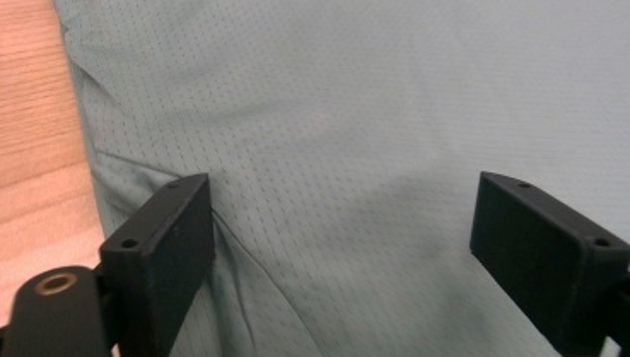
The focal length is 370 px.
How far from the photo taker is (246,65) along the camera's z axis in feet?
0.397

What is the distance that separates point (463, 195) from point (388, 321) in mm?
43

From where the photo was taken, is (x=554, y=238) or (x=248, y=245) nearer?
(x=554, y=238)

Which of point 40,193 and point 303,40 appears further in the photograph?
point 303,40

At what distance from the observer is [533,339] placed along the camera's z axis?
9.4cm

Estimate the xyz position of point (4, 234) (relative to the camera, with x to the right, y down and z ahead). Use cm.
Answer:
(-9.2, 1.7, 10.6)

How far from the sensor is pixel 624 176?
0.445ft

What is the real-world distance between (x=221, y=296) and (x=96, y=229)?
0.045 m

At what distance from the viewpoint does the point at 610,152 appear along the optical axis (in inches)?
5.45

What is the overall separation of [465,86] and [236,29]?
0.280 feet

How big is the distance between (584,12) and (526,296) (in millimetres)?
147

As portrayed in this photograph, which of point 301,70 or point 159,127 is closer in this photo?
point 159,127

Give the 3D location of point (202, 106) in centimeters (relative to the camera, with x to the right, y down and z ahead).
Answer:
(-3.4, -2.1, 10.9)

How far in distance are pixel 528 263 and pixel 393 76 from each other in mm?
76

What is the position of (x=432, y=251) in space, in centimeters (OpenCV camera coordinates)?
(3.1, 1.9, 9.9)

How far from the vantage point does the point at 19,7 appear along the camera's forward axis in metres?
0.134

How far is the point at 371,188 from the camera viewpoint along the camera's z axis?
10.4cm

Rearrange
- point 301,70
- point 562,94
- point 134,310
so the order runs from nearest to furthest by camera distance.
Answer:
point 134,310 < point 301,70 < point 562,94

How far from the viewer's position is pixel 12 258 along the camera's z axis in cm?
10.4

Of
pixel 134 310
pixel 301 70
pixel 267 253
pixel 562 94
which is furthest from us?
pixel 562 94

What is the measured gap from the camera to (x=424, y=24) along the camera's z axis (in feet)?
0.493

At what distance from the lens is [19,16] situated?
13.2 cm

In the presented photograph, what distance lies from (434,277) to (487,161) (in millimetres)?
45
